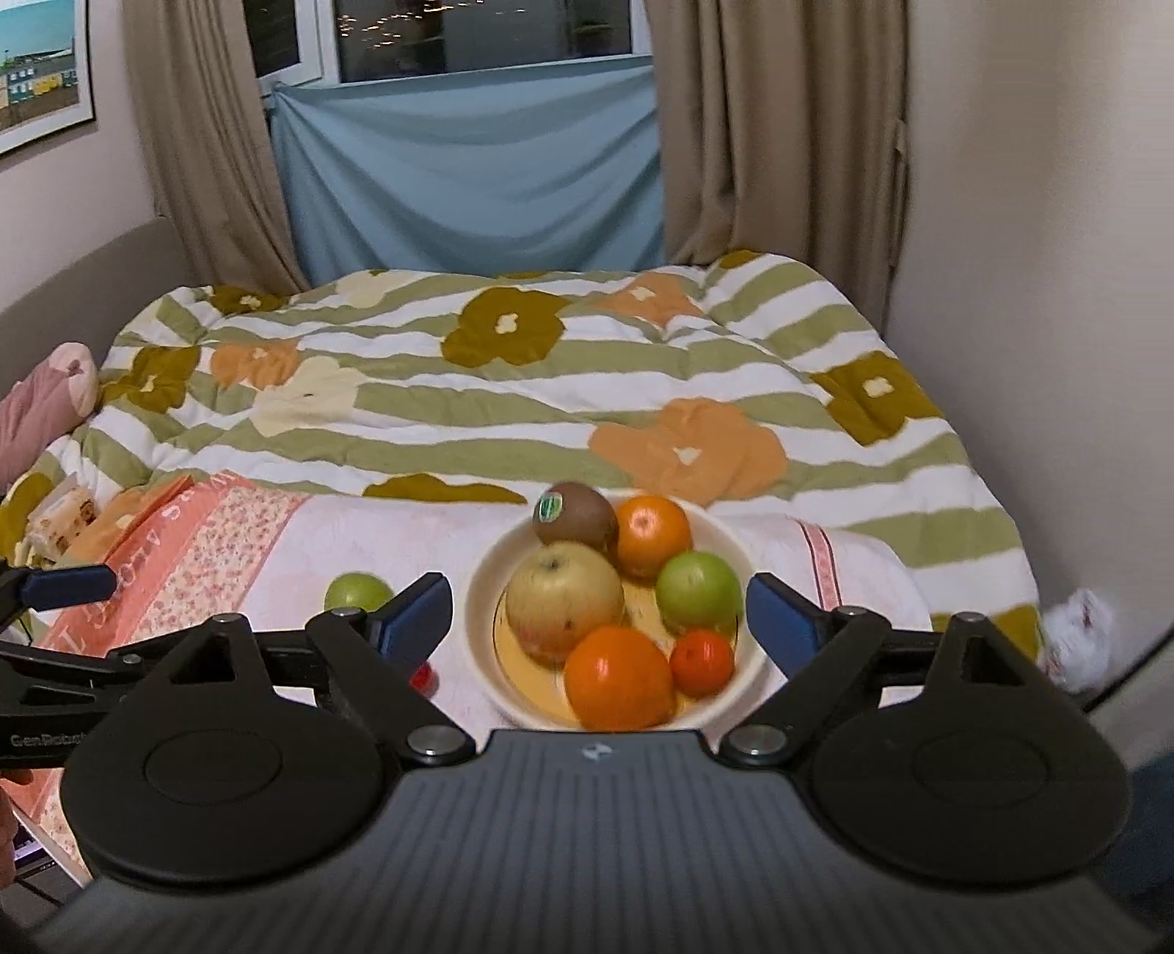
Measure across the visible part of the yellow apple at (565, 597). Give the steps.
Actual span ≈ 7.4 cm
Edge pixels: (512, 633), (613, 565)
Span in pixels = sqrt((613 - 512)^2 + (633 - 565)^2) = 122 px
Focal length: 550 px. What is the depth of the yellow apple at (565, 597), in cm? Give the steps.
Depth = focal length * actual span / span in pixels = 550 * 7.4 / 122 = 33.4 cm
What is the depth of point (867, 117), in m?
1.040
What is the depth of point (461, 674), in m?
0.330
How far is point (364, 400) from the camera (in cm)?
90.0
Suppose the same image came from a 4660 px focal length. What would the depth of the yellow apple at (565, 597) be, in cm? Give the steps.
Depth = focal length * actual span / span in pixels = 4660 * 7.4 / 122 = 282.7 cm
